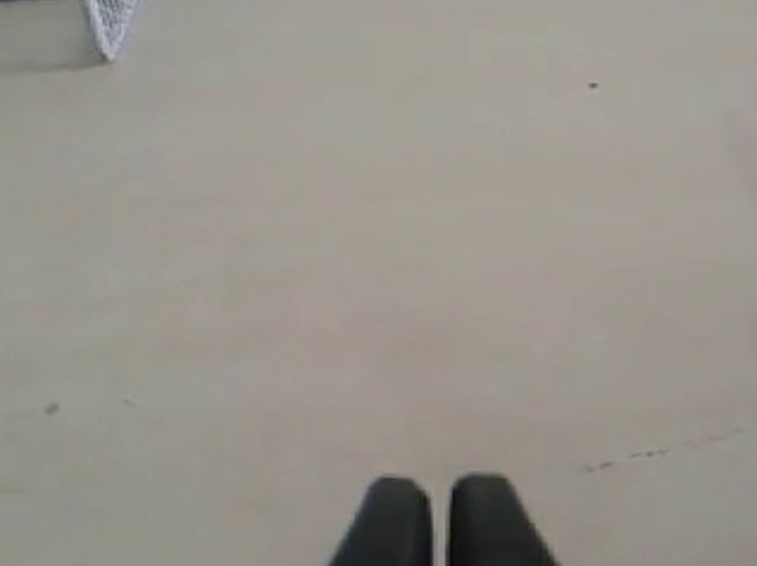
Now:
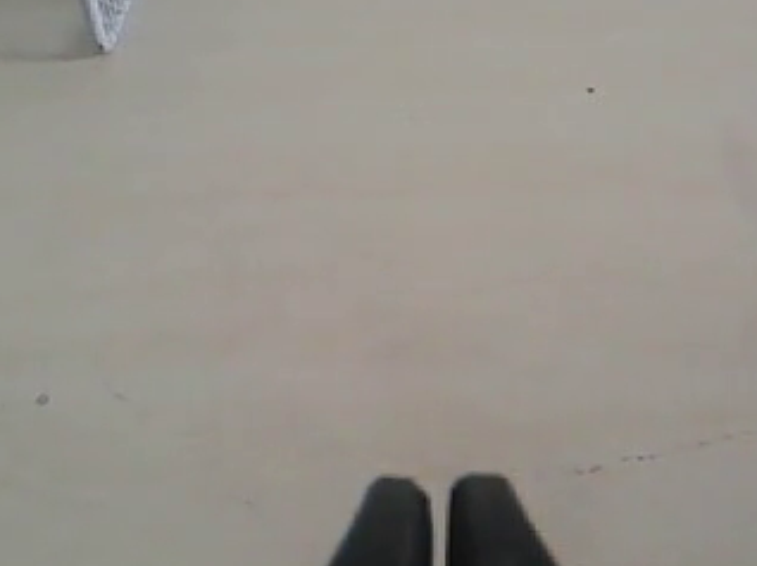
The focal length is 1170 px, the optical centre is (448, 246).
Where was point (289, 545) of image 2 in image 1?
[298, 549]
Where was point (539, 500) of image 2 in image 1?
[547, 498]
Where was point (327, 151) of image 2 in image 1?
[330, 154]
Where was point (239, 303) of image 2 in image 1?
[244, 308]
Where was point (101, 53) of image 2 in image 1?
[104, 62]
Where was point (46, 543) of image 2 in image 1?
[56, 552]
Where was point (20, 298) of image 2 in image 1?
[27, 309]
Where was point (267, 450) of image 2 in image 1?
[275, 455]
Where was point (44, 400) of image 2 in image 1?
[52, 410]
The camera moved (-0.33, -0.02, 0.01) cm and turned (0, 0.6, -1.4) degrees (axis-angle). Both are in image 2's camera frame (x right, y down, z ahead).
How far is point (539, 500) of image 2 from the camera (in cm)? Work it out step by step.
Match in image 1: (547, 498)
Lens distortion: small
Without the rotation = (547, 498) rotated by (0, -0.6, 1.4) degrees = (528, 500)
Disparity in x = 528 − 539 = -11 px
Pixels from centre = 528 − 448 = 80 px
Depth = (focal length × move right − pixels from centre × move ahead) / disparity = (1170 × (-0.33) − 80 × 0.01) / (-11) = (-386.1 − 0.8) / (-11) = -386.9 / (-11) = 35.2 cm
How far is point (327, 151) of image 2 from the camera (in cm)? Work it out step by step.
Match in image 1: (330, 154)
Lens distortion: small
Without the rotation = (330, 154) rotated by (0, -0.6, 1.4) degrees = (320, 151)
Disparity in x = 320 − 327 = -7 px, too small to triangulate
Estimated depth ≈ 50.9 cm
